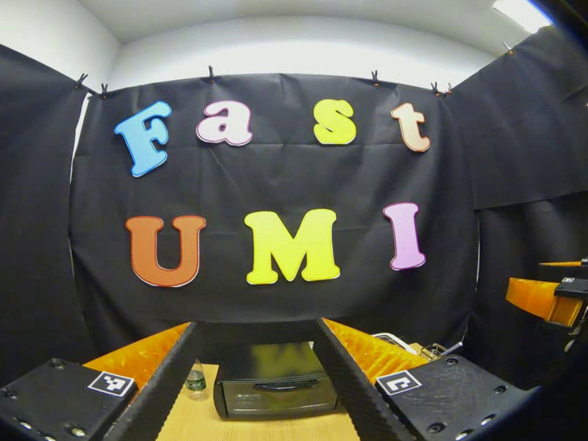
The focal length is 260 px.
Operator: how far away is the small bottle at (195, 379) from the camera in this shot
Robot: 449 millimeters
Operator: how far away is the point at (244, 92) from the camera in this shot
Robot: 838 millimeters
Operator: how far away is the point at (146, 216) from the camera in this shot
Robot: 744 millimeters
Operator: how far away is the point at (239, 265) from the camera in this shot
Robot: 792 millimeters
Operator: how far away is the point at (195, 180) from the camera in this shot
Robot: 786 millimeters
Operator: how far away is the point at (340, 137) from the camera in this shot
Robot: 897 millimeters
